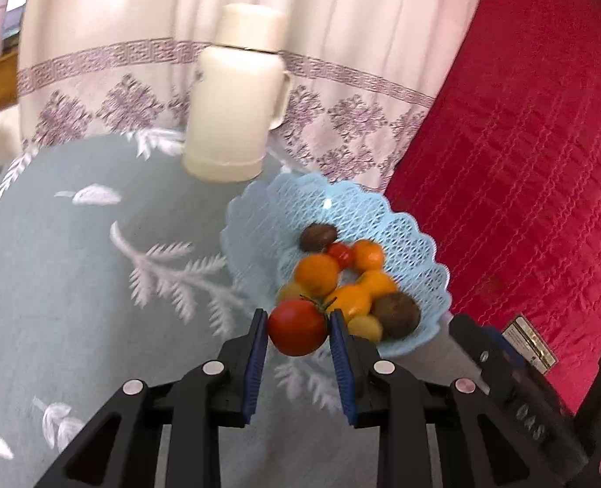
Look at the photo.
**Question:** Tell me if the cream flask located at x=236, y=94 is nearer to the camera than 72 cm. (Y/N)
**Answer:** Y

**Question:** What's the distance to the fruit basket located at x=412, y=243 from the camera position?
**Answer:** roughly 28.4 cm

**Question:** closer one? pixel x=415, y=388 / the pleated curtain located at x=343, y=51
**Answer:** pixel x=415, y=388

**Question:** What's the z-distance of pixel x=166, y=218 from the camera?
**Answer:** roughly 26.7 cm

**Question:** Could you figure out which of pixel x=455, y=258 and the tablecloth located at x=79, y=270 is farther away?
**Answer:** pixel x=455, y=258

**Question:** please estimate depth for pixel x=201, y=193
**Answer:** roughly 32.1 cm

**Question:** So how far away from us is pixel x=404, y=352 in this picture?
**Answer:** roughly 16.2 cm

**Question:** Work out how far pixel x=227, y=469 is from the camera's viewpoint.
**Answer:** roughly 11.9 cm

